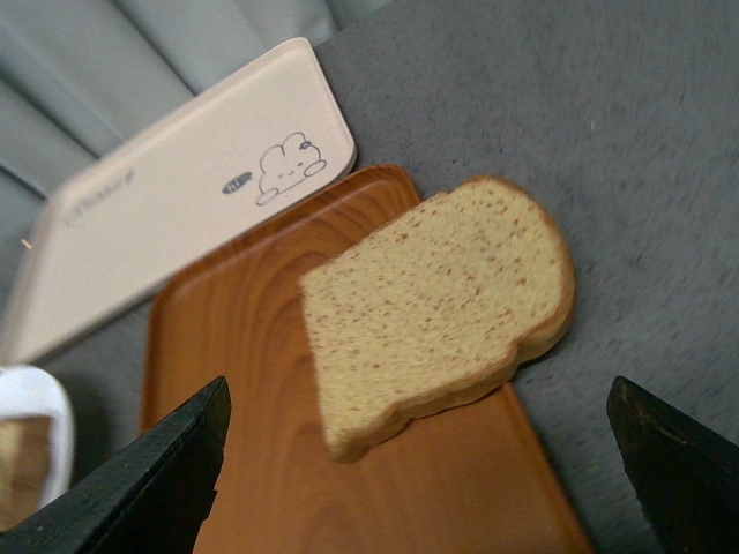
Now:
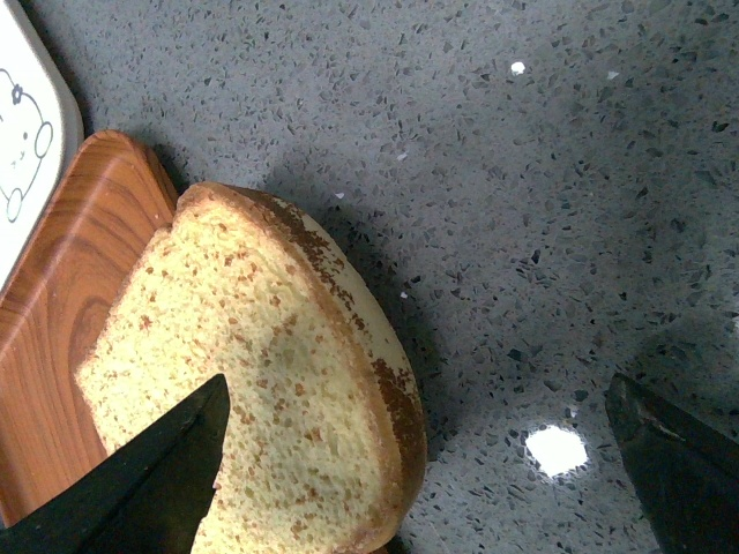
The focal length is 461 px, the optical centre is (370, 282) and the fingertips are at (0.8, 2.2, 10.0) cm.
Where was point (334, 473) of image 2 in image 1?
[528, 299]
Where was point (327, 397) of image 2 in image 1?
[535, 263]
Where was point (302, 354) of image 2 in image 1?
[525, 244]
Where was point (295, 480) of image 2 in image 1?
[497, 306]
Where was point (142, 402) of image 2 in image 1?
[372, 283]
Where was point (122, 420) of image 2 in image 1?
[341, 298]
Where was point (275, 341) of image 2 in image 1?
[508, 238]
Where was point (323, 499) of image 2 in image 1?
[515, 313]
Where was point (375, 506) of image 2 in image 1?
[552, 311]
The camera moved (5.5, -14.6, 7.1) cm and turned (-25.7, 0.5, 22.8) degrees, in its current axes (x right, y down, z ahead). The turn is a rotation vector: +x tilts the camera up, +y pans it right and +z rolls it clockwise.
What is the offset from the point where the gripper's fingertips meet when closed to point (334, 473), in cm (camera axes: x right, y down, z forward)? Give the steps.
In image 1: (528, 299)
Lens distortion: small
Without the rotation = (528, 299) rotated by (25.7, -0.5, -22.8) degrees = (492, 13)
Disparity in y = 13 − 473 = -460 px
Pixels from centre = 13 − 282 = -269 px
Depth = (focal length × move down − pixels from centre × move ahead) ÷ disparity = (461 × (-14.6) − (-269) × 7.1) ÷ (-460) = (-6730.6 − (-1909.9)) ÷ (-460) = -4820.7 ÷ (-460) = 10.5 cm
Right of the camera = (x − centre x) × depth ÷ focal length = (334 − 370) × 10.5 ÷ 461 = -0.8 cm
Down from the camera = (y − centre y) × depth ÷ focal length = (473 − 282) × 10.5 ÷ 461 = 4.4 cm
Offset = (right, down, depth) − fingertips = (-0.8, 4.4, 10.5) − (0.8, 2.2, 10.0) = (-1.6, 2.2, 0.5) cm
Between the fingers? no
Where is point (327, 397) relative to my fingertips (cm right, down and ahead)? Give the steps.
In image 1: (535, 263)
Lens distortion: small
Without the rotation = (535, 263) rotated by (25.7, -0.5, -22.8) degrees = (488, -35)
Disparity in y = -35 − 397 = -432 px
Pixels from centre = -35 − 282 = -317 px
Depth = (focal length × move down − pixels from centre × move ahead) ÷ disparity = (461 × (-14.6) − (-317) × 7.1) ÷ (-432) = (-6730.6 − (-2250.7)) ÷ (-432) = -4479.9 ÷ (-432) = 10.4 cm
Right of the camera = (x − centre x) × depth ÷ focal length = (327 − 370) × 10.4 ÷ 461 = -1.0 cm
Down from the camera = (y − centre y) × depth ÷ focal length = (397 − 282) × 10.4 ÷ 461 = 2.6 cm
Offset = (right, down, depth) − fingertips = (-1.0, 2.6, 10.4) − (0.8, 2.2, 10.0) = (-1.8, 0.4, 0.4) cm
Between the fingers? yes
